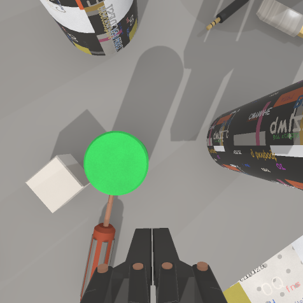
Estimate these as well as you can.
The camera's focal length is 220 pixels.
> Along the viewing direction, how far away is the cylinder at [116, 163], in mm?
About 136 mm from the camera.
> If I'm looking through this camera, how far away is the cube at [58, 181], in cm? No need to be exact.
The cube at [58, 181] sits about 16 cm away.
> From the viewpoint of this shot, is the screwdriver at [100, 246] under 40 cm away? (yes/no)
yes
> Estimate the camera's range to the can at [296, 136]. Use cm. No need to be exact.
Maybe 8 cm.
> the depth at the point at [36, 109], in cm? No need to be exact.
Roughly 19 cm from the viewpoint.
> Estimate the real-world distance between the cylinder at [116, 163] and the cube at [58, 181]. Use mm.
The distance is about 58 mm.
